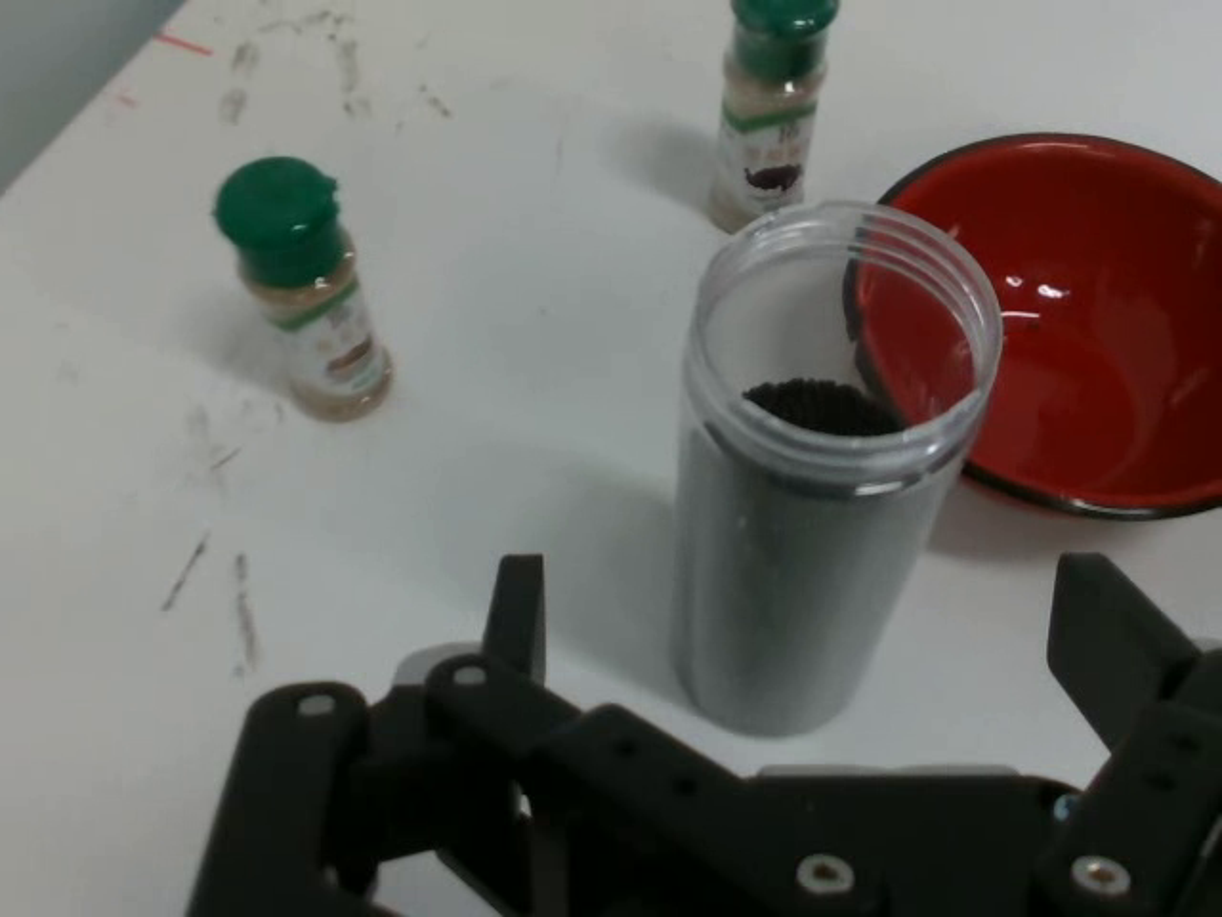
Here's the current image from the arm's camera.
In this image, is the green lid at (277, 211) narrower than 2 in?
Yes.

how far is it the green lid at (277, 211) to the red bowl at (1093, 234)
11.3 in.

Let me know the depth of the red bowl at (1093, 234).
16.7 in.

